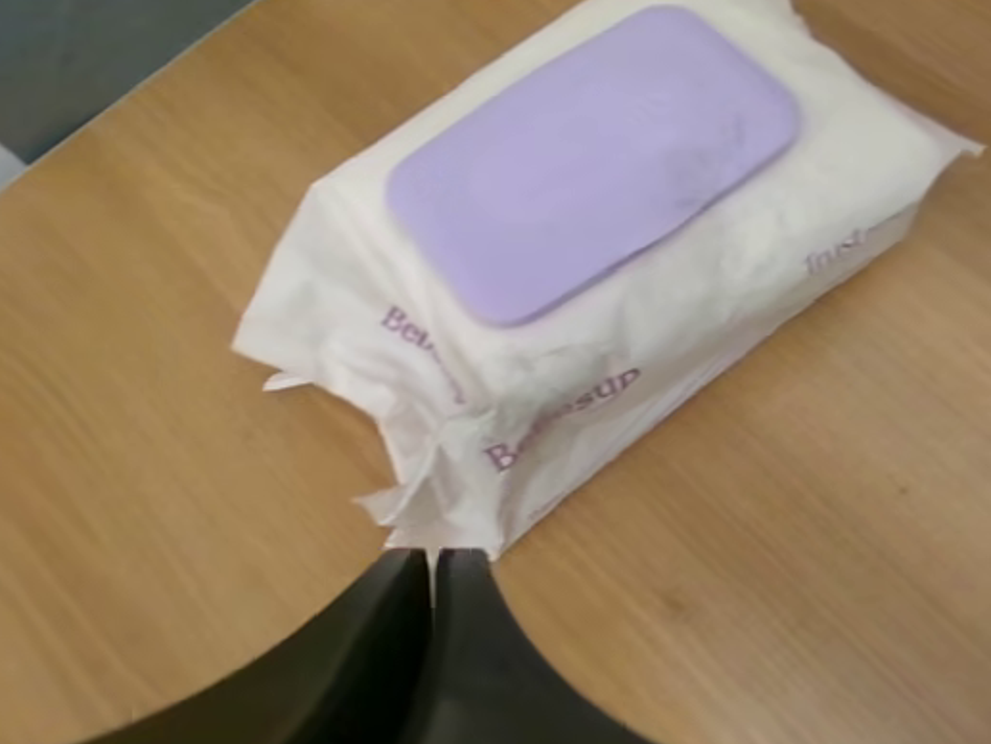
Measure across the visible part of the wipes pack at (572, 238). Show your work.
True size ≈ 18.0 cm
Opposite edges: (357, 408), (820, 44)
Size in pixels = √((820 − 357)² + (408 − 44)²) = 589 px
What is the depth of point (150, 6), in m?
0.33
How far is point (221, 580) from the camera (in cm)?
25.9
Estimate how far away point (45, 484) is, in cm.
27.9
